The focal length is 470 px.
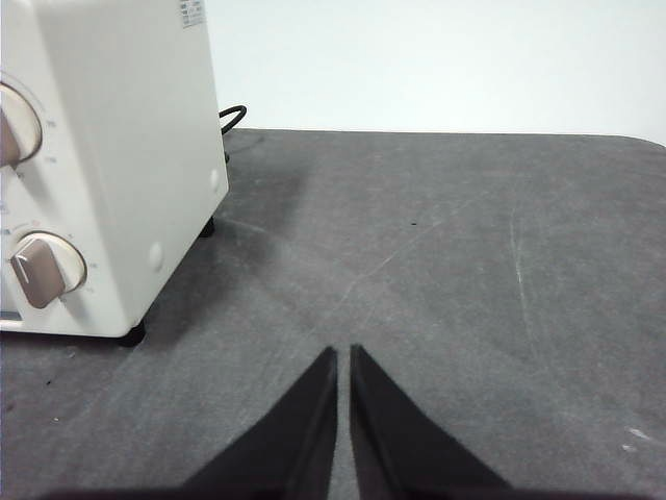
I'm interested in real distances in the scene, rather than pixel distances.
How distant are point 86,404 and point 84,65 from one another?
0.18m

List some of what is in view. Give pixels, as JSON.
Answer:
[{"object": "black power cable", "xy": [231, 116]}]

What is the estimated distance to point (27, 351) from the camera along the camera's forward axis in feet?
0.97

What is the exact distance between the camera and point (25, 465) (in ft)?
0.75

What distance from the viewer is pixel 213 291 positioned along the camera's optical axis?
0.35 m

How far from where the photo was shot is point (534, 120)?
2.188ft

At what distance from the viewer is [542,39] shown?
2.002ft

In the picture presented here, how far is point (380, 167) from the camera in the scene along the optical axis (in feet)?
1.88

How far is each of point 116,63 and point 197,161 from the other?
0.12 m

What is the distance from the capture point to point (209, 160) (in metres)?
0.37

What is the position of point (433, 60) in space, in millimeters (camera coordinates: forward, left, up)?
(631, -123, 251)

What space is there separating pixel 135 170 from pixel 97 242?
0.05 metres

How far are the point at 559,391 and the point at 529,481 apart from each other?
67 millimetres

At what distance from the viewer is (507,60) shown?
0.63m

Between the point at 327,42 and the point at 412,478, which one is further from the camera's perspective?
the point at 327,42

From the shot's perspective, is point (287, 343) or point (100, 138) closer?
point (100, 138)

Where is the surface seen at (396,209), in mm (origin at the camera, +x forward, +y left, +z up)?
(471, -56, 39)

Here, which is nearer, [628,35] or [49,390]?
[49,390]
